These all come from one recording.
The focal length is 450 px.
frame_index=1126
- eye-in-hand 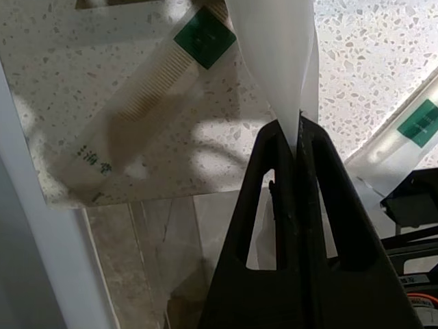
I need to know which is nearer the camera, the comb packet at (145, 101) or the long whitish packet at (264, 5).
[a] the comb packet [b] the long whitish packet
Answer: b
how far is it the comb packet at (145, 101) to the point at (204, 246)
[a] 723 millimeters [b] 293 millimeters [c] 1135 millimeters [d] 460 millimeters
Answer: c
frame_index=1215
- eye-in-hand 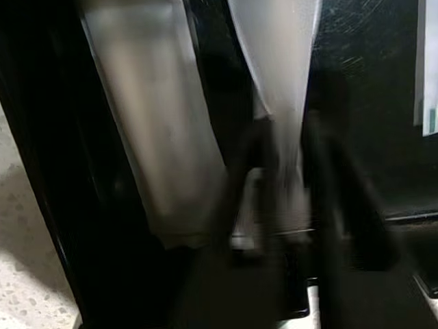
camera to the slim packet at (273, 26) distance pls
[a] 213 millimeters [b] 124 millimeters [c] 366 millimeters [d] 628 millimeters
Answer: b
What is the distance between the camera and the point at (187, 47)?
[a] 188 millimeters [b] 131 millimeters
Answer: b
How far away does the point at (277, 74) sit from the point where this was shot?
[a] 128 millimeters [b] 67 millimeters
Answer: a
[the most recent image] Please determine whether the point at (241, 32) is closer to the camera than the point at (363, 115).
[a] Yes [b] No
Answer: a
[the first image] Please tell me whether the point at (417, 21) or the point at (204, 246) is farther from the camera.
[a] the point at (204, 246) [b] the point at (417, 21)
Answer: a
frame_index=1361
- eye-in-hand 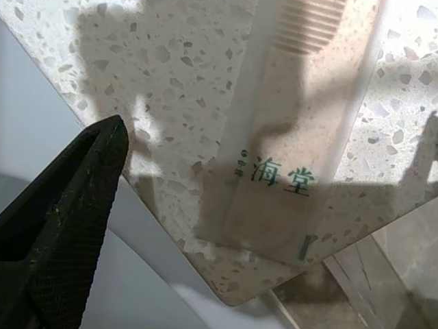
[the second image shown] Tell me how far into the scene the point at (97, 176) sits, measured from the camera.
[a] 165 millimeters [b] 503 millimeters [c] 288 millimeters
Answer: a
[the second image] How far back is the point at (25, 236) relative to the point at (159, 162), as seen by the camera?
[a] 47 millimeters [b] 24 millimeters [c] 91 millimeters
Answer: a
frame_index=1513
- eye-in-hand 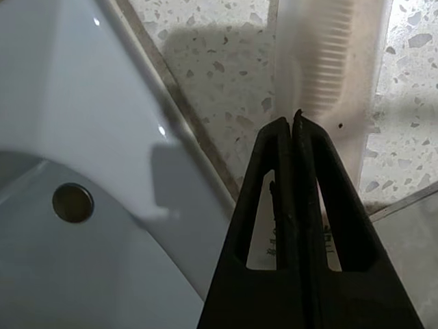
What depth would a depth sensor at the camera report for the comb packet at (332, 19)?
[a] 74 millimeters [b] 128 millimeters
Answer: b
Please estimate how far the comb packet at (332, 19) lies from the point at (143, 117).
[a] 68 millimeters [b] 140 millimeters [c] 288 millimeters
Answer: c
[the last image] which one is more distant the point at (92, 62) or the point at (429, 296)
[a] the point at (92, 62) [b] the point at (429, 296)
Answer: b
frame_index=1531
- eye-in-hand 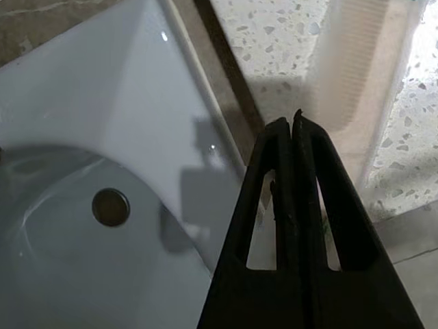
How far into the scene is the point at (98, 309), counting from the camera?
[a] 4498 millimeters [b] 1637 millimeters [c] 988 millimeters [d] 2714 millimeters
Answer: c
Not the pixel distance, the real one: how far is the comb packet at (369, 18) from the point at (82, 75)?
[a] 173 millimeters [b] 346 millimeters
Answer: b
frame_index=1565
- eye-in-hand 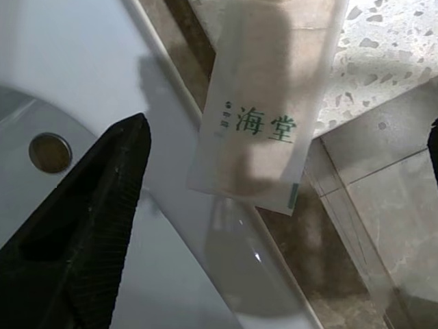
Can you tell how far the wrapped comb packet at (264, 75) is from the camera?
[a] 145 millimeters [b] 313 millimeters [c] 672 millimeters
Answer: a
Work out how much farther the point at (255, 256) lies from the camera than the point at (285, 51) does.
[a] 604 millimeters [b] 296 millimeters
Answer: b
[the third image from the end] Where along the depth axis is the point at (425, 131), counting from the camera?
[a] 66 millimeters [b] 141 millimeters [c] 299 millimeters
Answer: b
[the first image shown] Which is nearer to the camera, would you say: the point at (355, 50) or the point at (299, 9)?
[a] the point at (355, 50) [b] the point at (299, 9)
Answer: b
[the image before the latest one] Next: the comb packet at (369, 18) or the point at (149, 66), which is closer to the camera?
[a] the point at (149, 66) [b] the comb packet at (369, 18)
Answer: b
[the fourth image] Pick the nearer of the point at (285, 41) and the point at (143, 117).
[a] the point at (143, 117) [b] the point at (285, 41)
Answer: b
